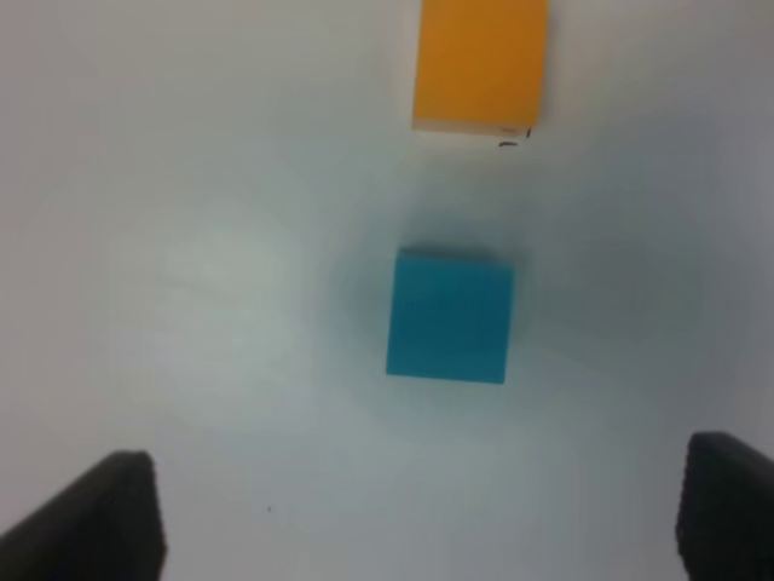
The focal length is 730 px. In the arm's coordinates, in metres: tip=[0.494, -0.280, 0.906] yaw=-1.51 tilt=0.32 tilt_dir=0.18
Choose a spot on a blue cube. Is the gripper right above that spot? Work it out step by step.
Blue cube: at (450, 315)
Where the gripper would land: (411, 360)
Gap right in the image ≈ 0.012 m
Gap up in the image ≈ 0.015 m
Image right, in the arm's axes = (cos(yaw), sin(yaw)) = (cos(-1.51), sin(-1.51)) = (0.061, -0.998)
Image up, in the arm's axes = (-sin(yaw), cos(yaw)) = (0.998, 0.061)
Move = gap right · image right + gap up · image up = 0.012 · (0.061, -0.998) + 0.015 · (0.998, 0.061) = (0.016, -0.011) m
New position = tip + move = (0.494, -0.280) + (0.016, -0.011) = (0.510, -0.291) m
Length of the move = √(0.016² + (-0.011)²) = 0.019 m
Lined up (within 0.02 m)? 0.019 < 0.02, so yes
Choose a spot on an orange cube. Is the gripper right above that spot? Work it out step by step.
Orange cube: at (480, 62)
Where the gripper would land: (411, 360)
Gap right in the image ≈ 0.021 m
Gap up in the image ≈ 0.095 m
Image right, in the arm's axes = (cos(yaw), sin(yaw)) = (cos(-1.51), sin(-1.51)) = (0.061, -0.998)
Image up, in the arm's axes = (-sin(yaw), cos(yaw)) = (0.998, 0.061)
Move = gap right · image right + gap up · image up = 0.021 · (0.061, -0.998) + 0.095 · (0.998, 0.061) = (0.096, -0.015) m
New position = tip + move = (0.494, -0.280) + (0.096, -0.015) = (0.590, -0.295) m
Length of the move = √(0.096² + (-0.015)²) = 0.097 m
Lined up (within 0.02 m)? 0.097 ≥ 0.02, so no
